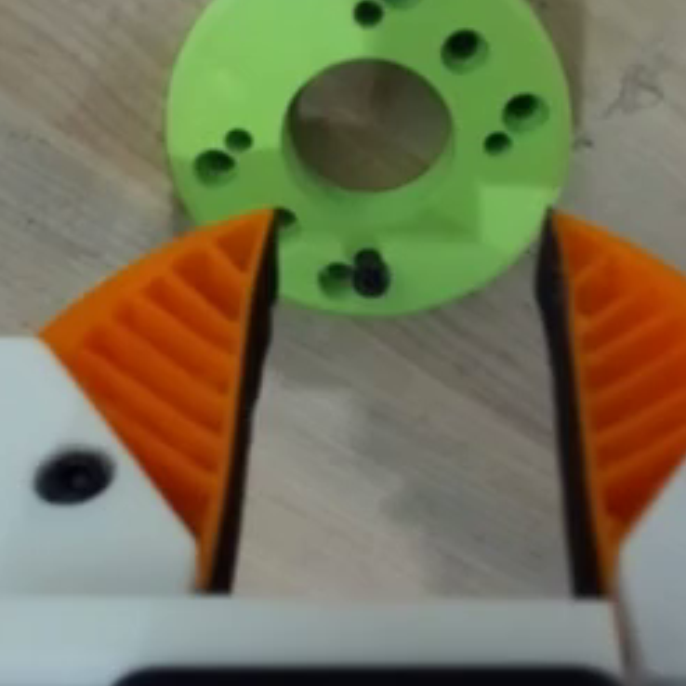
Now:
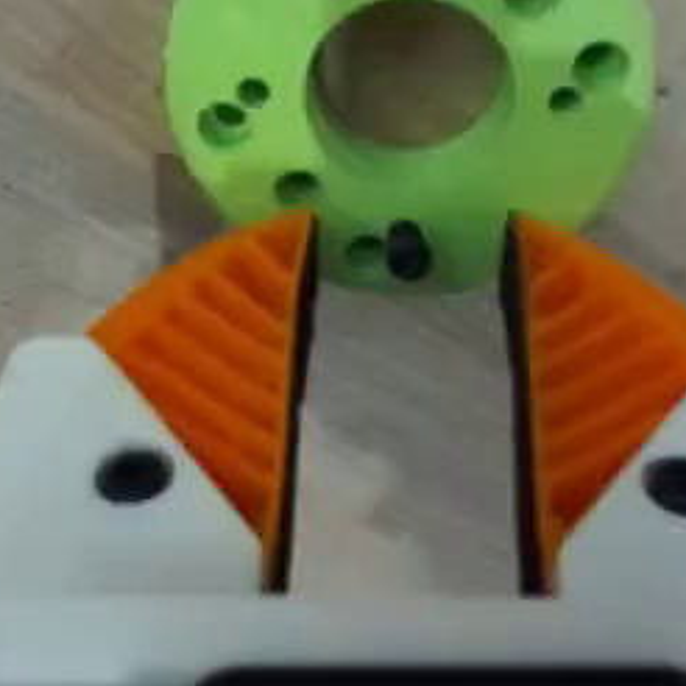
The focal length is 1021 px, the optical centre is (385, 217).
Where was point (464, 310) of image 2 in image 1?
[422, 334]
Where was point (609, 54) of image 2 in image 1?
[533, 106]
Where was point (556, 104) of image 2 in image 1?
[491, 148]
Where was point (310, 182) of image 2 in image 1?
[285, 211]
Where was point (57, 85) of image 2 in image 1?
[76, 132]
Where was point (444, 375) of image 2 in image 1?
[406, 393]
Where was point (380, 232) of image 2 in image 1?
[348, 259]
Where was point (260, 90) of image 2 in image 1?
[245, 139]
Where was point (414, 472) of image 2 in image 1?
[380, 485]
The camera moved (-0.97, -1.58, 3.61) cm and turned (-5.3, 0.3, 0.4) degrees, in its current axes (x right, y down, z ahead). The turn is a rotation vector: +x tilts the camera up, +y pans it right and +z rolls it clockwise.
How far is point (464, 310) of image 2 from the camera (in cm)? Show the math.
Match in image 1: (422, 334)
Lens distortion: small
Corrected for the turn = (422, 334) rotated by (5.3, -0.3, -0.4) degrees = (417, 239)
Disparity in y = 239 − 310 = -71 px
Pixels from centre = 239 − 217 = 22 px
Depth = (focal length × move down − pixels from centre × move ahead) ÷ disparity = (1021 × (-1.58) − 22 × 3.61) ÷ (-71) = (-1613.18 − 79.42) ÷ (-71) = -1692.6 ÷ (-71) = 23.8 cm
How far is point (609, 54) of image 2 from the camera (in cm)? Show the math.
Match in image 1: (533, 106)
Lens distortion: small
Corrected for the turn = (533, 106) rotated by (5.3, -0.3, -0.4) degrees = (529, 8)
Disparity in x = 529 − 609 = -80 px
Pixels from centre = 529 − 385 = 144 px
Depth = (focal length × move right − pixels from centre × move ahead) ÷ disparity = (1021 × (-0.97) − 144 × 3.61) ÷ (-80) = (-990.37 − 519.84) ÷ (-80) = -1510.21 ÷ (-80) = 18.9 cm
